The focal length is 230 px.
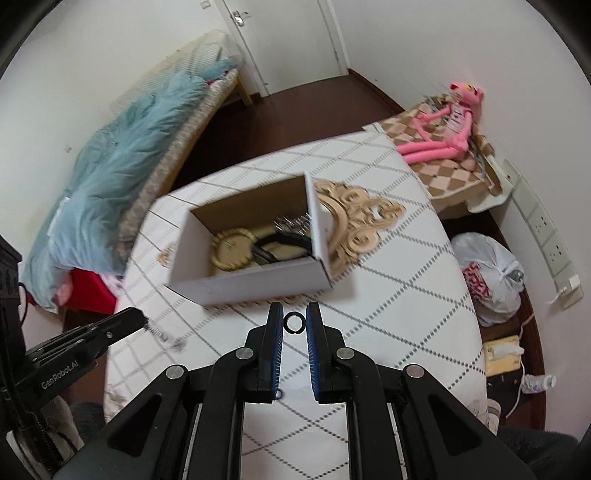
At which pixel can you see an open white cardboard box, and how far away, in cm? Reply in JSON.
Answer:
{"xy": [251, 286], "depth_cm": 23.0}

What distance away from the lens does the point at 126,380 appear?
0.25m

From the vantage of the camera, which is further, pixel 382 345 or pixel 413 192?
pixel 413 192

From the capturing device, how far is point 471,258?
18.78 inches

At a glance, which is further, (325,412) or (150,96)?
(150,96)

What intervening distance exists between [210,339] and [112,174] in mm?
592

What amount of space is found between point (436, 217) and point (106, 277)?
719 mm

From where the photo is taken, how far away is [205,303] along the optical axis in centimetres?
27.5

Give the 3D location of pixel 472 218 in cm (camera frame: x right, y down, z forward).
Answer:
(61.2, -11.0, 60.1)

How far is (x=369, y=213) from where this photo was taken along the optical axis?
28.2cm

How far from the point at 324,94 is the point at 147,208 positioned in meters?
1.69

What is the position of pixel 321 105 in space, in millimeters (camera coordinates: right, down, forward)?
(205, -1097, 1460)

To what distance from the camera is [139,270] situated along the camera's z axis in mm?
376

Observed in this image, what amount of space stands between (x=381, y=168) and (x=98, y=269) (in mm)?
649

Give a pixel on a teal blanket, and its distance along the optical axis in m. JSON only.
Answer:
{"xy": [122, 177], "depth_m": 0.505}

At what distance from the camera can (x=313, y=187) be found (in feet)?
0.79

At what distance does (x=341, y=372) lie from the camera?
0.07 metres

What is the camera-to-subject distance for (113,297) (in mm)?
513

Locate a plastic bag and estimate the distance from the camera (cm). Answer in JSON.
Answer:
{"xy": [487, 280], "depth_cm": 39.1}

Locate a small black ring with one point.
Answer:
[295, 321]

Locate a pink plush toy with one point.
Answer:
(443, 129)

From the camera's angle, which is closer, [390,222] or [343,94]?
[390,222]
